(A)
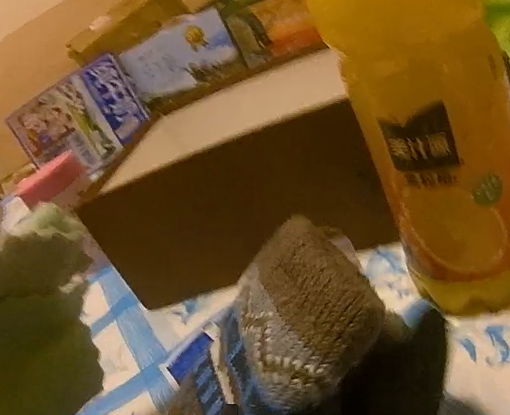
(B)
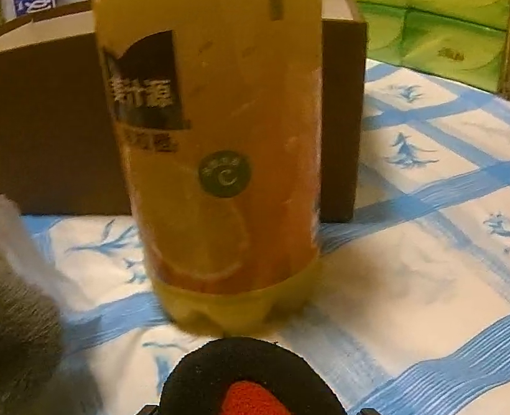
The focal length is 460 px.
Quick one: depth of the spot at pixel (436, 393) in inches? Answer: 6.5 inches
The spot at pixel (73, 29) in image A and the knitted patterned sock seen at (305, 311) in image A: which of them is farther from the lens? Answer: the spot at pixel (73, 29) in image A
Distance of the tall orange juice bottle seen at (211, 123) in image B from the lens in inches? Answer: 6.0 inches
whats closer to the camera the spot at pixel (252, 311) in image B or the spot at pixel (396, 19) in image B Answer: the spot at pixel (252, 311) in image B
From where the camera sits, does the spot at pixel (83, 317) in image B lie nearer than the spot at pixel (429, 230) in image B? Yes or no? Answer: yes
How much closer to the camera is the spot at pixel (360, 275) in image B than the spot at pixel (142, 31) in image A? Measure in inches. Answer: 51.4 inches
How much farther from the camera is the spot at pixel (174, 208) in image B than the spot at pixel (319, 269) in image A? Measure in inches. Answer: 1.2 inches
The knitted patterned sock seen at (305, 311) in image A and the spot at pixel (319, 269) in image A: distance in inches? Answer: 0.6 inches
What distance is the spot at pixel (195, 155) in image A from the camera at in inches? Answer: 12.6 inches
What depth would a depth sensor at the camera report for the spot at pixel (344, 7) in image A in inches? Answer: 7.8 inches
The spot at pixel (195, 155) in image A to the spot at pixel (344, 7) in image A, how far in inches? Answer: 6.2 inches
